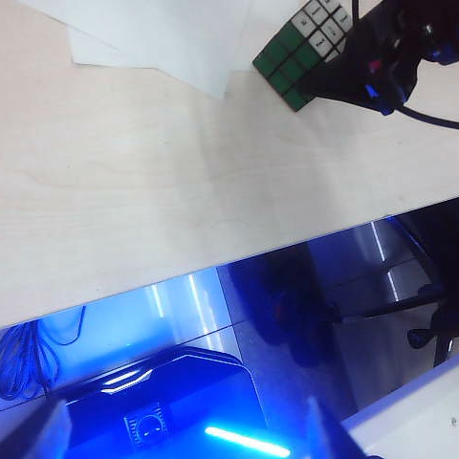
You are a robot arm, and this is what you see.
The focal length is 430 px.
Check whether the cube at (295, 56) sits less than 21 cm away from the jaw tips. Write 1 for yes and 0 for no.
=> 0
